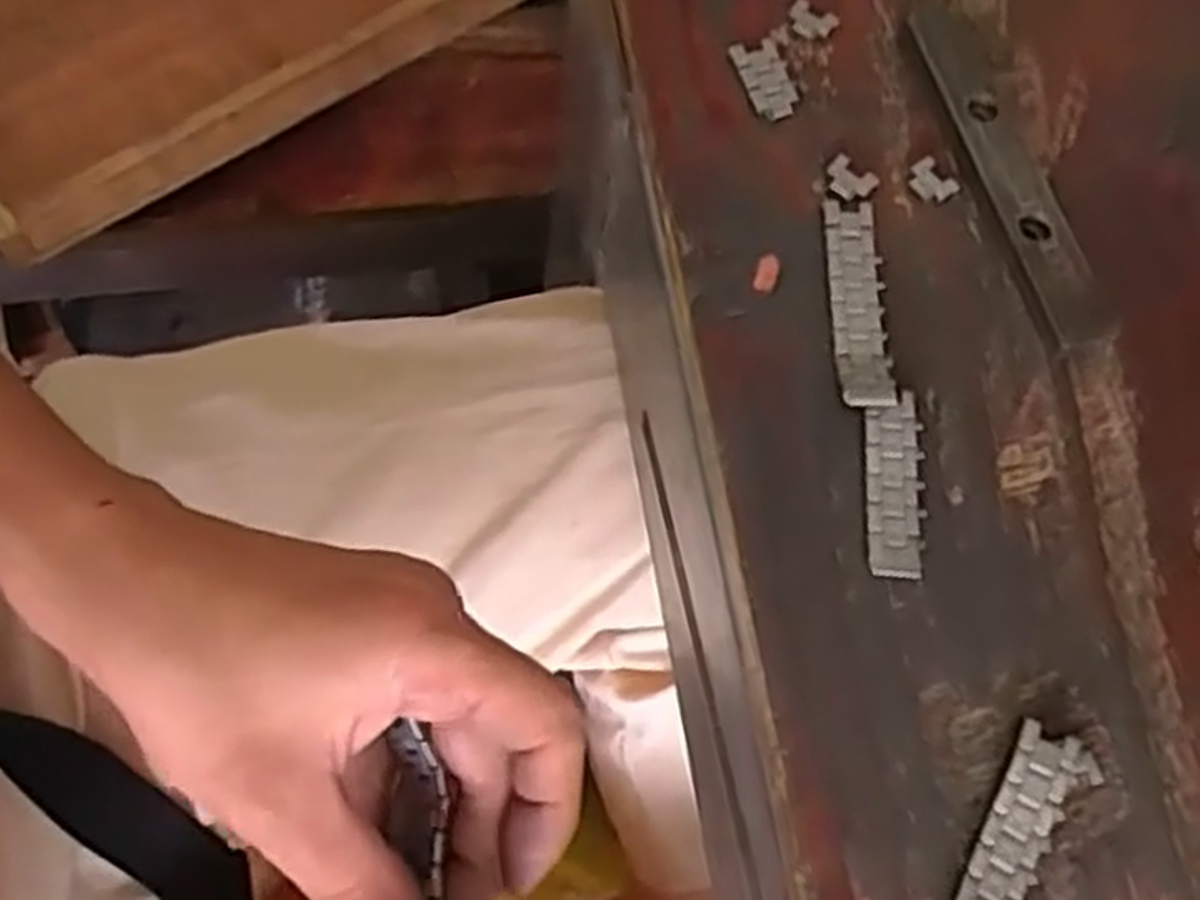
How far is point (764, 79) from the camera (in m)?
0.322
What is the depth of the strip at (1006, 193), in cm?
31.0
